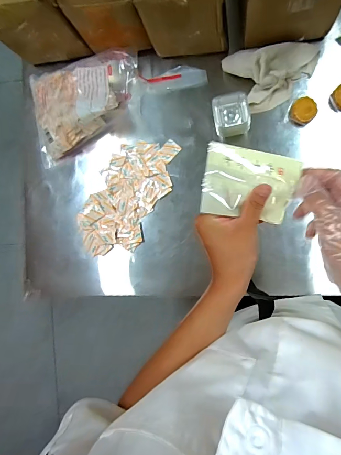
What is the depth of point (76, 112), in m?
0.629
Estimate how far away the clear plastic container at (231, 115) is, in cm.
64.0
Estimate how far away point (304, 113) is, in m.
0.634
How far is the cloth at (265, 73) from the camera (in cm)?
63.7
